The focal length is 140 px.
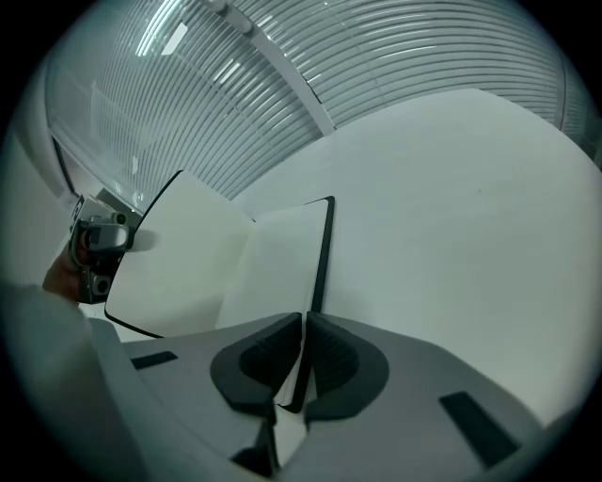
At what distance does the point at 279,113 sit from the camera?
13.00 inches

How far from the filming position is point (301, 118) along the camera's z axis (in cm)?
33.6

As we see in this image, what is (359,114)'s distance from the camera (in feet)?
0.982

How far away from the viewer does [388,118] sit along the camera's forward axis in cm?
22.3

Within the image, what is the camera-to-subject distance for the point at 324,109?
1.001 feet

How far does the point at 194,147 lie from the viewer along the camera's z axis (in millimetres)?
420
